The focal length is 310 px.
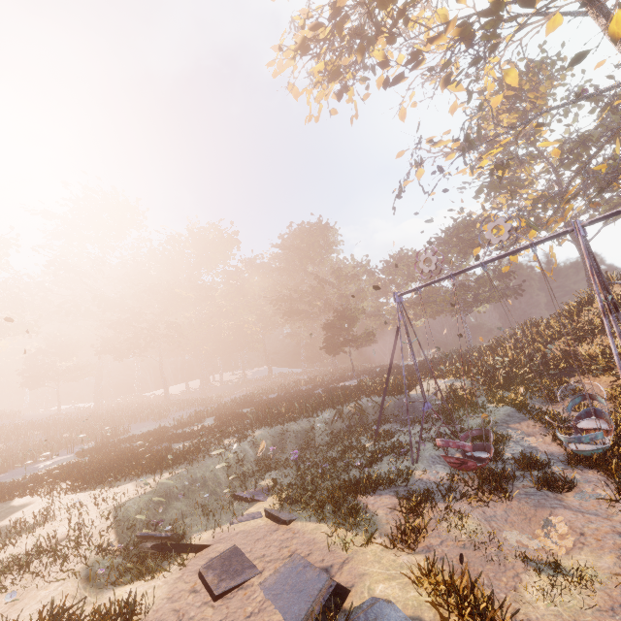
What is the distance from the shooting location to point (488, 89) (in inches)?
893

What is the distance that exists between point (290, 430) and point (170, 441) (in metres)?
8.93

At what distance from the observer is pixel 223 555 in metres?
7.75

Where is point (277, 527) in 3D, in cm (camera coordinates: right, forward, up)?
(-90, 863, -603)

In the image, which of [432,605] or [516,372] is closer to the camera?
[432,605]

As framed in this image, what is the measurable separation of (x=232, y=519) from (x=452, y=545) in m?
6.22

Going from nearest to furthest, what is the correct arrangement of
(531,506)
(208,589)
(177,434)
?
1. (208,589)
2. (531,506)
3. (177,434)

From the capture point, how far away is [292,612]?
18.1 feet

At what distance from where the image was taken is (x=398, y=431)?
588 inches

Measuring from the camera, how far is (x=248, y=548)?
7.89 m

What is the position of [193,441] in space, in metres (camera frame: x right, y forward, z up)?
(-6.95, 18.45, -7.76)

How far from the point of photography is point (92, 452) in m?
22.0

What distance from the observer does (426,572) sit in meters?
5.47

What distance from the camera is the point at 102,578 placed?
764cm

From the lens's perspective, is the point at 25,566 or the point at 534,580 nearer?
the point at 534,580

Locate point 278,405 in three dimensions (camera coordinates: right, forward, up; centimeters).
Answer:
(-276, 2719, -828)

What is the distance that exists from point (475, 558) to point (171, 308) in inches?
2207

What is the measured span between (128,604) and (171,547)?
1756mm

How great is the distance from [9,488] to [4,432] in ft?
93.8

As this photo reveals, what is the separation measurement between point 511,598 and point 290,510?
587cm

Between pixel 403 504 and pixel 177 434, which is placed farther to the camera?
pixel 177 434

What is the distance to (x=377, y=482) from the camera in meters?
9.93

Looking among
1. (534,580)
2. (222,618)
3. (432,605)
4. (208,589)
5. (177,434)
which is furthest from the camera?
(177,434)
